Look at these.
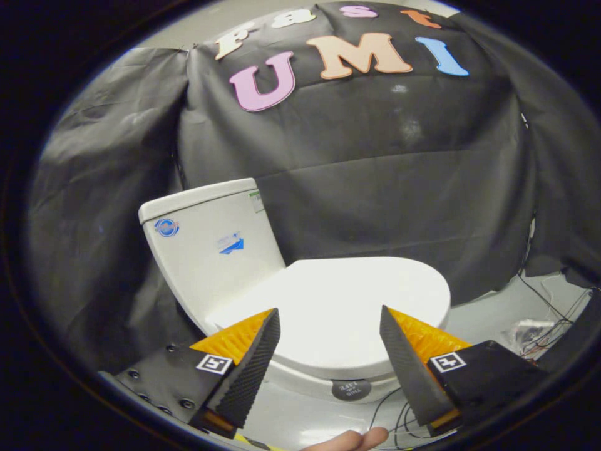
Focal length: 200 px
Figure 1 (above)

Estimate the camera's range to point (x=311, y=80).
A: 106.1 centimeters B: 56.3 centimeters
B
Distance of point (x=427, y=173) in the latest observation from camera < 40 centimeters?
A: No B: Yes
A
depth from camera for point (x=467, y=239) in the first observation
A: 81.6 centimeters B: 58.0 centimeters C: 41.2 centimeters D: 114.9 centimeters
B
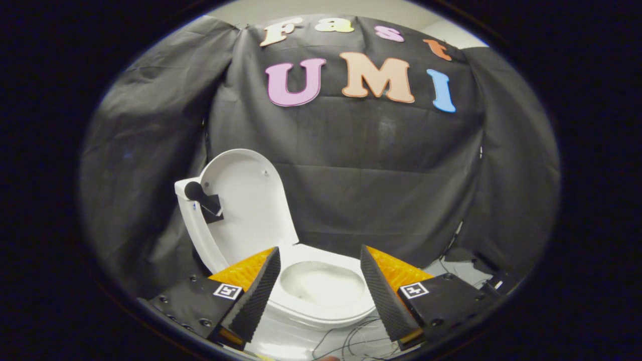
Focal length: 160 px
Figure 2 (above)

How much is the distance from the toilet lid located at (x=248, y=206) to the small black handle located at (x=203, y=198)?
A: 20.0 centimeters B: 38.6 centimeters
A
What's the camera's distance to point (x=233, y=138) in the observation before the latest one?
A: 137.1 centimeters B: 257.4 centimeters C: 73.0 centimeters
C
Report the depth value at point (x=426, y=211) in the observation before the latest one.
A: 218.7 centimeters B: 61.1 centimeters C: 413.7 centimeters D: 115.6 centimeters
B
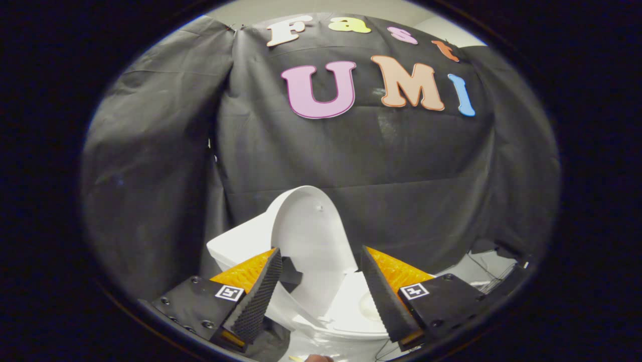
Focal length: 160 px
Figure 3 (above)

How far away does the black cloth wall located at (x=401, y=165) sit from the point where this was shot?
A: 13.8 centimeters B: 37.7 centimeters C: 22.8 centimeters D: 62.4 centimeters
D
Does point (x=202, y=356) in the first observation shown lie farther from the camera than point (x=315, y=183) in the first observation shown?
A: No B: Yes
A
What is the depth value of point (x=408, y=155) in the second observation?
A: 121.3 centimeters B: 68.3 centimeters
B
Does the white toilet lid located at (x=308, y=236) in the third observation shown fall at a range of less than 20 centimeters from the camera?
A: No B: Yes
A
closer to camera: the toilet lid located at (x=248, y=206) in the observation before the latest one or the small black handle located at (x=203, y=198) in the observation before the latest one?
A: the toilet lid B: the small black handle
B
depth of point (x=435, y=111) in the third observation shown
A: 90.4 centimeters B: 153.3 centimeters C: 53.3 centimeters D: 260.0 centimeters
C
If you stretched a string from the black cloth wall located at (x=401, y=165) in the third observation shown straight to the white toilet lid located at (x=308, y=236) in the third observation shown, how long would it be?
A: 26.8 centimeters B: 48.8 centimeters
B
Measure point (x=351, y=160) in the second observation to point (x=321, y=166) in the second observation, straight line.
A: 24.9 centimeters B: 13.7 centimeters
B
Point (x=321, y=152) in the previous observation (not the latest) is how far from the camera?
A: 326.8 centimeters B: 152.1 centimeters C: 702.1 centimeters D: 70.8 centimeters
D
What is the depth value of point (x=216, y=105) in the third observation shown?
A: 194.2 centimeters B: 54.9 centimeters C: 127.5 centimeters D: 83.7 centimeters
B
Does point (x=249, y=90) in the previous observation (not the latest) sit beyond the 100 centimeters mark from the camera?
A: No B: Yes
A
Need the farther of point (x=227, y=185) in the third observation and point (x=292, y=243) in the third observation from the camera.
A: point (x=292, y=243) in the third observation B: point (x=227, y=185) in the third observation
B
